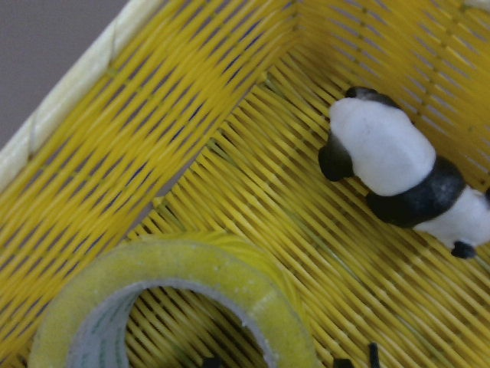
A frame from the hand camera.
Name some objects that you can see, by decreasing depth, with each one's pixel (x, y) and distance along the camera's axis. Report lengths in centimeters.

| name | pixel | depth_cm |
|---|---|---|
| yellow woven basket | [207, 115] | 18.2 |
| yellow tape roll | [85, 326] | 13.8 |
| panda figurine | [371, 139] | 13.7 |

